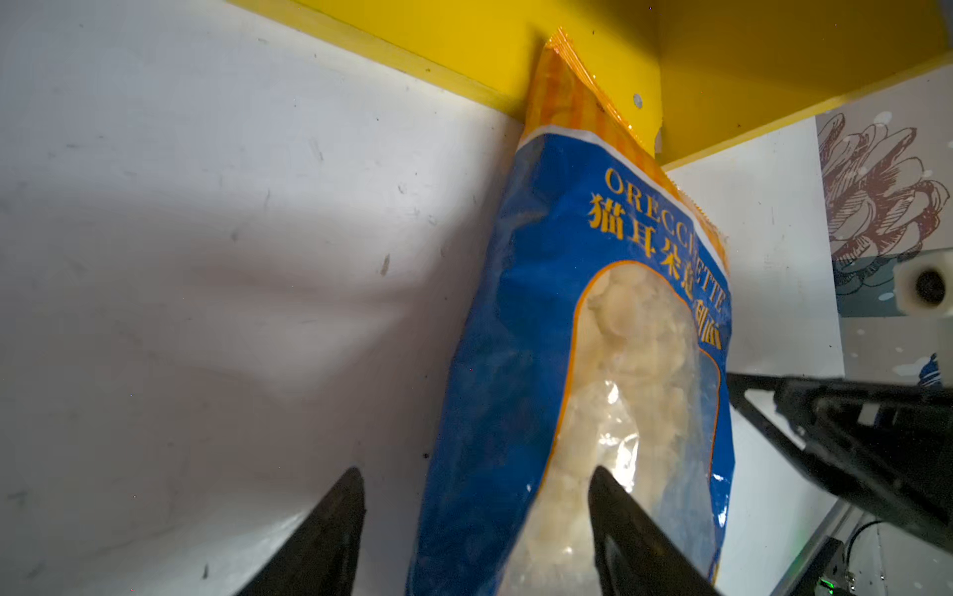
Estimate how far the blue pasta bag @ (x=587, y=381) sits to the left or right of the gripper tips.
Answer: Looks like 40 mm to the right.
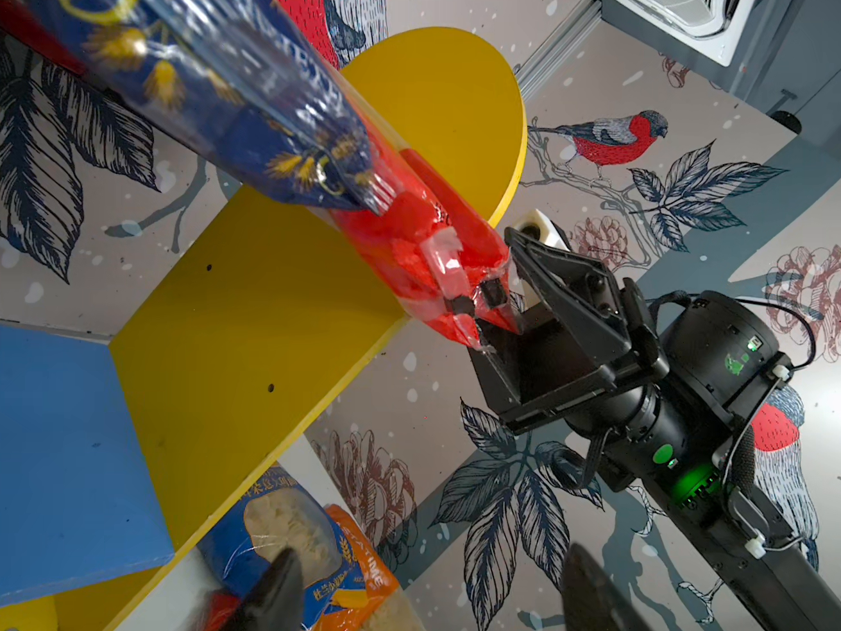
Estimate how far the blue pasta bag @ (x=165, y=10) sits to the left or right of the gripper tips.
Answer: Looks like 41 mm to the left.
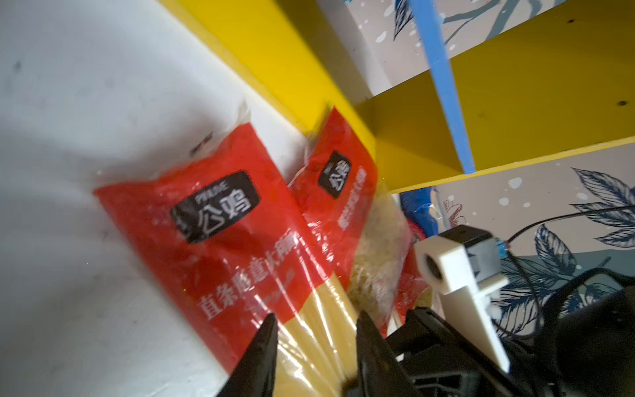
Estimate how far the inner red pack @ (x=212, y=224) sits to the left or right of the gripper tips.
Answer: Looks like 51 mm to the left.
